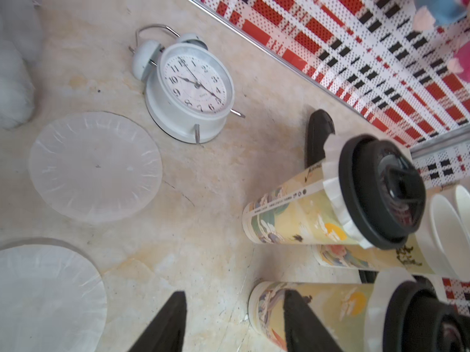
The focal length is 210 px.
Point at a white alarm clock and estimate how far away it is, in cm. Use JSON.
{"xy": [190, 89], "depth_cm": 26.6}
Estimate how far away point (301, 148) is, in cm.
41.4
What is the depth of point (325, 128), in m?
0.41
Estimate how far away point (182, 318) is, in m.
0.09
